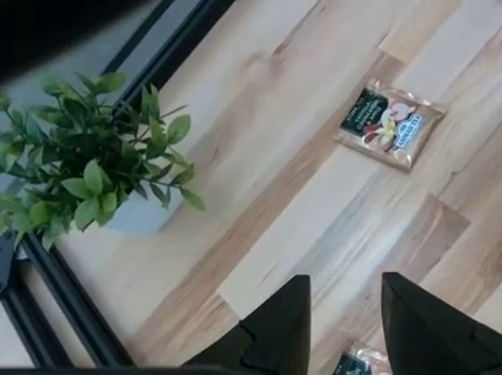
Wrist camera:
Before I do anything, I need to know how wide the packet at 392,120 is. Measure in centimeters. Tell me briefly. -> Side to side, the width of the packet at 392,120 is about 7.3 centimeters.
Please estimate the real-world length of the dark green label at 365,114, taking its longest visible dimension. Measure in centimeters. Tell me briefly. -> Along its longest axis, the dark green label at 365,114 measures 4.1 centimeters.
